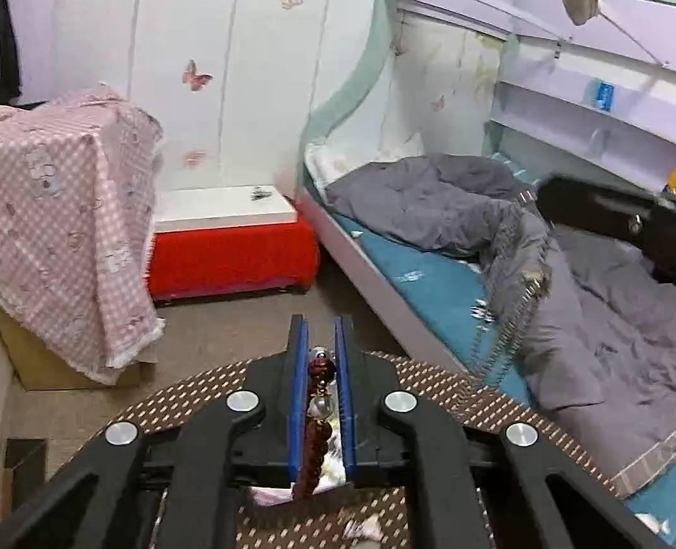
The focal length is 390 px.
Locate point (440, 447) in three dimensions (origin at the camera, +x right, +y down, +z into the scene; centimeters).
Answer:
(1.9, 3.3, 6.7)

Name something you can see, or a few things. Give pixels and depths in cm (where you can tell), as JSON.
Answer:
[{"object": "chain", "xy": [529, 303]}, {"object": "dark red bead bracelet", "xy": [319, 440]}, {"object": "grey duvet", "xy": [605, 319], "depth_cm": 94.0}, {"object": "red box", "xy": [230, 253], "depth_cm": 146.8}]

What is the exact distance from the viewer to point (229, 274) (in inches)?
59.73

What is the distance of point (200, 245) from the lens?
4.565 feet

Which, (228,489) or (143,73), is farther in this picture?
(143,73)

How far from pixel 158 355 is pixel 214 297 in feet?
1.32

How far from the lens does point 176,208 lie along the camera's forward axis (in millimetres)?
1436

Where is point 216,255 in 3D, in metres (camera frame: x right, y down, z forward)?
(-0.460, -0.069, 1.444)

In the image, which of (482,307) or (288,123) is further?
(288,123)

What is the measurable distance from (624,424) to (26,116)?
167.9cm

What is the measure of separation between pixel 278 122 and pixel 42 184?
1111mm

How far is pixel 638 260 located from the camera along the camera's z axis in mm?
1092

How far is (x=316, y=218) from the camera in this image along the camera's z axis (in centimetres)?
165.1

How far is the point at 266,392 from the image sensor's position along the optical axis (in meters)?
0.09

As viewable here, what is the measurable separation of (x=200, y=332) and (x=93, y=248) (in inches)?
26.61

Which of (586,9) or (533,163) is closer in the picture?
(586,9)

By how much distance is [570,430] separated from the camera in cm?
64.9

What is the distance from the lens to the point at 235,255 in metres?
1.48
